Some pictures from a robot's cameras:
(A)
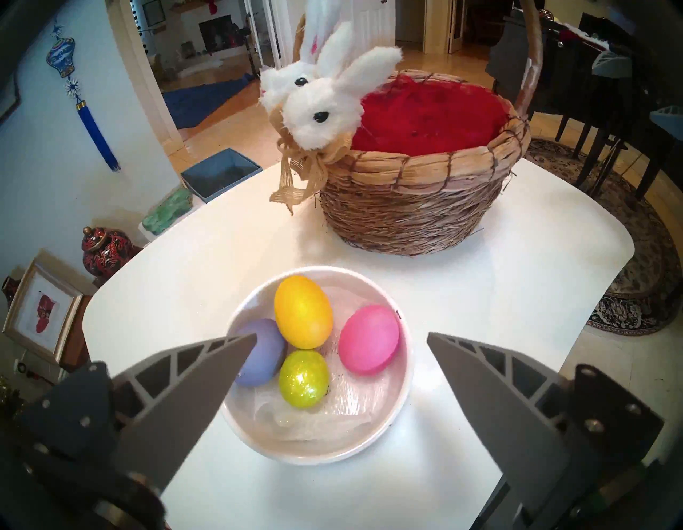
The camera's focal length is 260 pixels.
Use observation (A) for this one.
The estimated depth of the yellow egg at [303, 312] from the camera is 0.175 m.
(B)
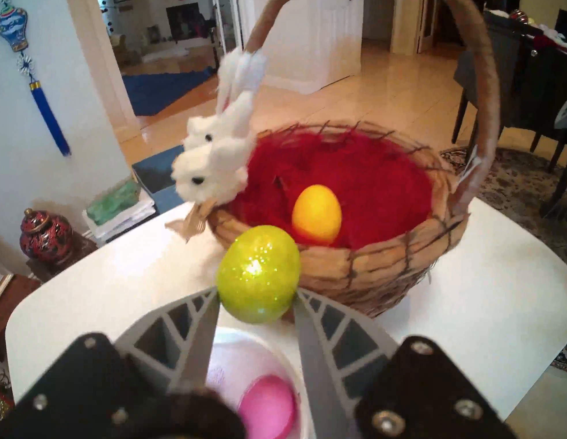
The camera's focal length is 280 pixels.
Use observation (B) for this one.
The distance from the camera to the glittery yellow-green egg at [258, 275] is 0.115 m.
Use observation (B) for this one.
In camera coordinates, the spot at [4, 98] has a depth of 0.802 m.
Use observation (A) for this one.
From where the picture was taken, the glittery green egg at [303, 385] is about 0.161 m away.
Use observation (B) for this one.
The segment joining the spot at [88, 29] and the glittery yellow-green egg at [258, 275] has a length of 2.696 m.
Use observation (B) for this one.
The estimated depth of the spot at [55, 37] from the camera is 0.861 m.
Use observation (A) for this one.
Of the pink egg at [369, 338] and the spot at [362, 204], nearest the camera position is the pink egg at [369, 338].
